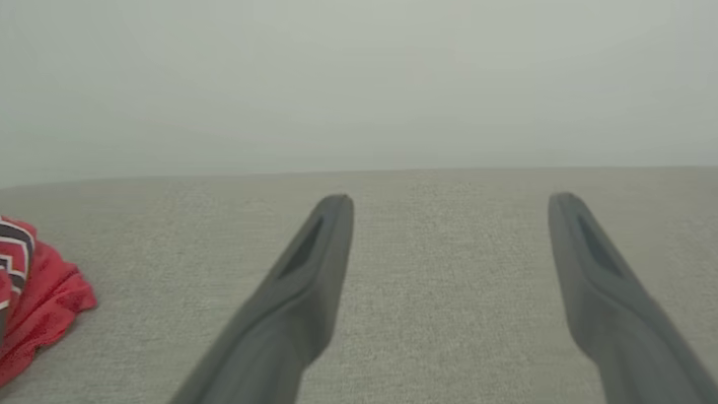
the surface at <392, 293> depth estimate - 31.3 cm
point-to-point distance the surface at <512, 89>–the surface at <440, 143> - 11.5 cm
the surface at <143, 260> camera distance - 36.6 cm
